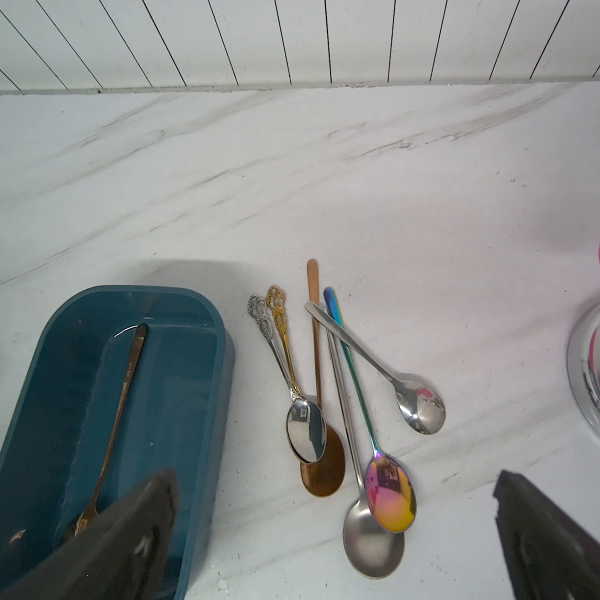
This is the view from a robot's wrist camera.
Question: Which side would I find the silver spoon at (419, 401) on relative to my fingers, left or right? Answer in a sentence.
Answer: Relative to my fingers, the silver spoon at (419, 401) is on my right.

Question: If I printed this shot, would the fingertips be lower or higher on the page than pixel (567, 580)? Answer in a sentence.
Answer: The fingertips are higher in the shot.

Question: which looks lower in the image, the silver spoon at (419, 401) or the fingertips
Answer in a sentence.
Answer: The fingertips are lower in the image.

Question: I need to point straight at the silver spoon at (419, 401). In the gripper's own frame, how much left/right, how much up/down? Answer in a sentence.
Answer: To center the silver spoon at (419, 401) on the tool axis, the gripper moves 7.6 cm right and 12.7 cm down.

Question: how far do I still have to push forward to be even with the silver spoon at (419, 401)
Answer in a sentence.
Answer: Along the gripper's pointing direction, the silver spoon at (419, 401) lies ahead of the fingertips by 17.5 cm.

